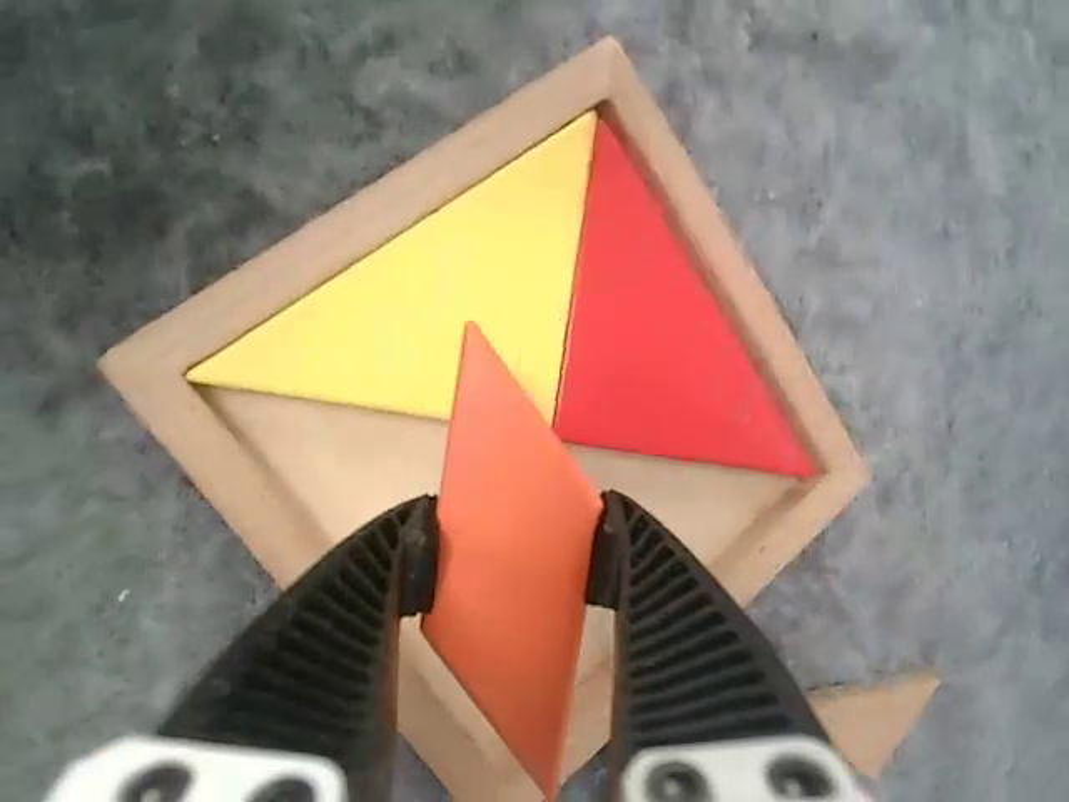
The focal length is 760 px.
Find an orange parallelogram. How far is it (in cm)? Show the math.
Location: (501, 468)
Endpoints: (439, 549), (588, 572)
Apparent span = √((588 - 439)² + (572 - 549)²) = 151 px
True span ≈ 2.4 cm
Depth = focal length × true span / apparent span = 760 × 2.4 / 151 = 12.1 cm
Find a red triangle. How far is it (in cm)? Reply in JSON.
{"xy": [660, 335], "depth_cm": 17.0}
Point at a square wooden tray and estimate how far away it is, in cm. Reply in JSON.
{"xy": [702, 218], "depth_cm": 17.3}
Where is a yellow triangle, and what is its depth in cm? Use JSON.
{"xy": [418, 318], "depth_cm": 15.0}
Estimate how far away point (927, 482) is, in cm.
21.3
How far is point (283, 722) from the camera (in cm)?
8.0
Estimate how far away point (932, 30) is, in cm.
21.6
